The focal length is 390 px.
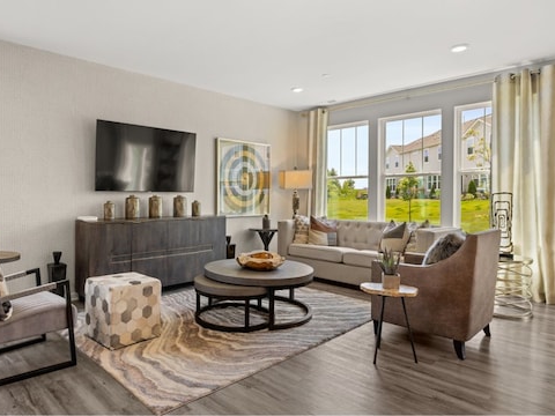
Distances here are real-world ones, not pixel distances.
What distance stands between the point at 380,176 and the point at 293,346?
11.9 ft

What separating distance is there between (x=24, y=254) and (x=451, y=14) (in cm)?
453

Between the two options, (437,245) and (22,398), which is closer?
(22,398)

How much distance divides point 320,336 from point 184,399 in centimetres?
134

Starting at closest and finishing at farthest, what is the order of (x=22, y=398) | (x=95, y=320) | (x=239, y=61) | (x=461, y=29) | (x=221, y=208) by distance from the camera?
(x=22, y=398) → (x=95, y=320) → (x=461, y=29) → (x=239, y=61) → (x=221, y=208)

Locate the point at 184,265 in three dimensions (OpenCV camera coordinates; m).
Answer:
(-1.13, 0.69, 4.72)

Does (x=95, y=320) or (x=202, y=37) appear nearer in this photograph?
(x=95, y=320)

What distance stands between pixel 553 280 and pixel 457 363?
7.84 feet

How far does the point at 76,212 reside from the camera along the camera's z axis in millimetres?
4283

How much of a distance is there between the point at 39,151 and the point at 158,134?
4.52 feet

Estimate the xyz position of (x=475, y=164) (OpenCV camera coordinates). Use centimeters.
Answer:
(251, -55, 511)

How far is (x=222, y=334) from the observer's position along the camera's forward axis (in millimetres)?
3204

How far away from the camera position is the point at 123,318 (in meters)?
2.87

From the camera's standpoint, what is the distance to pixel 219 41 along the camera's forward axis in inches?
149

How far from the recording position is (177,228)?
15.3 ft

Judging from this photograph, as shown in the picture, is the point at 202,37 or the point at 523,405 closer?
the point at 523,405

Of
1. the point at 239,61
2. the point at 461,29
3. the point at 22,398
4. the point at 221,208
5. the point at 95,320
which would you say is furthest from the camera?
the point at 221,208

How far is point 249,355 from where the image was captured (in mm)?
2803

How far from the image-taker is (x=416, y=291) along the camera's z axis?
2.77 m

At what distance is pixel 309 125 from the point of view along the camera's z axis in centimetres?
673

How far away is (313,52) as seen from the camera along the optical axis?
13.5 ft

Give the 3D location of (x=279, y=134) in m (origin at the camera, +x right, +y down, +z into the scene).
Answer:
(0.02, -1.24, 6.67)

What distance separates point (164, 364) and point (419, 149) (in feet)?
14.7
